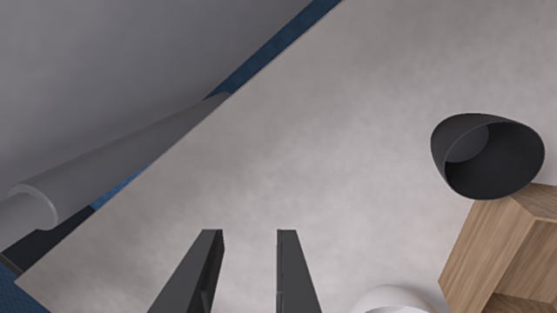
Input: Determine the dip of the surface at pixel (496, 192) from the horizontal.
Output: 88 deg
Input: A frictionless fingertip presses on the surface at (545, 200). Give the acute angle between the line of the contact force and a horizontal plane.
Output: 0 deg
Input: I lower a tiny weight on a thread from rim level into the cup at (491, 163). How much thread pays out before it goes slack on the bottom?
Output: 2.5 inches
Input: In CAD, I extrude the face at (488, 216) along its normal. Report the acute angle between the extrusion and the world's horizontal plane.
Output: 0 deg
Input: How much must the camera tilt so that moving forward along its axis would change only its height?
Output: 25 deg
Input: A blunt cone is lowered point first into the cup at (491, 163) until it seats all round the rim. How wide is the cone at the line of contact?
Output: 2.9 inches
